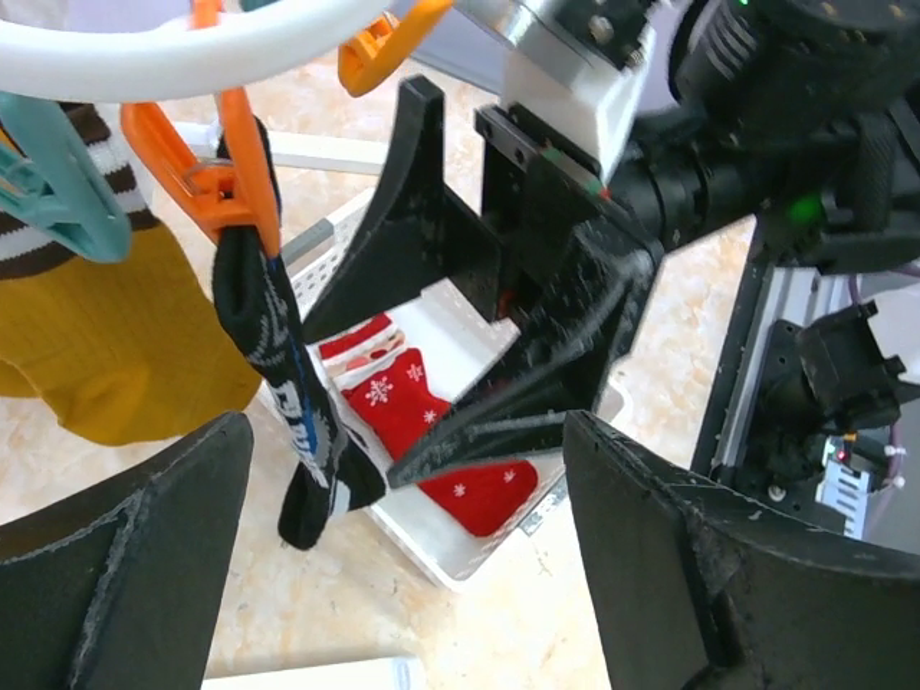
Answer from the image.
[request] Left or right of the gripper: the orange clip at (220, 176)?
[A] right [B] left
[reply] [B] left
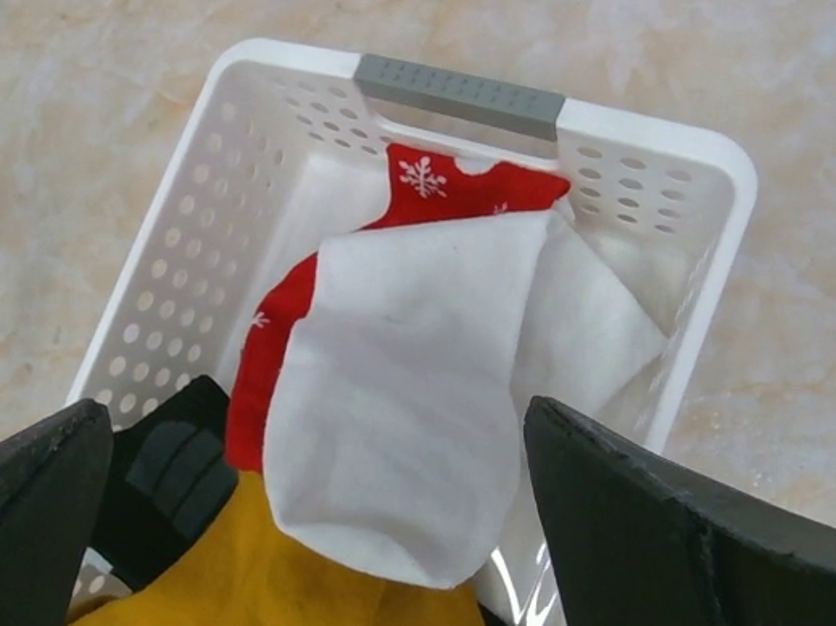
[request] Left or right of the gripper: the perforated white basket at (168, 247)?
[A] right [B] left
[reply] [B] left
